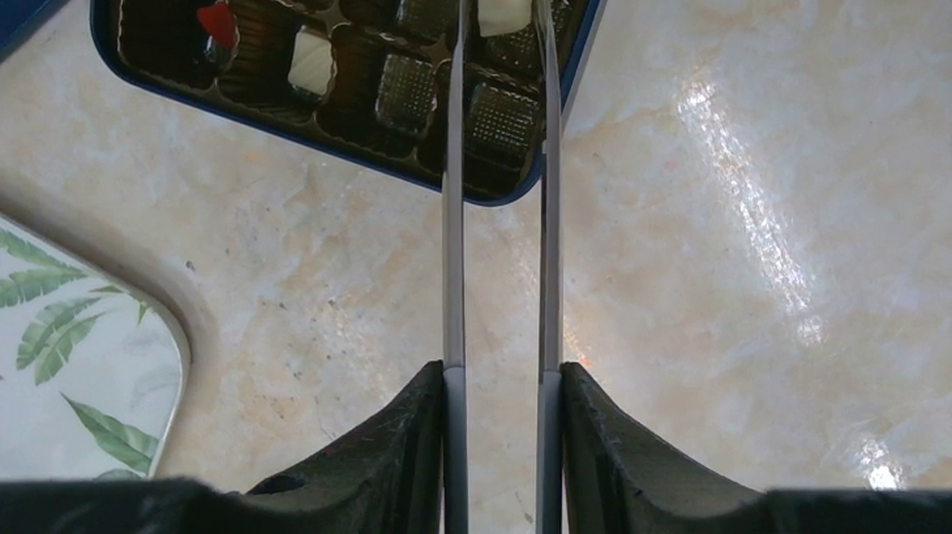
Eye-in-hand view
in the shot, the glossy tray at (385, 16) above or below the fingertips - above
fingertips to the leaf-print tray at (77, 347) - 31.5 cm
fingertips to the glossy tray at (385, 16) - 16.7 cm
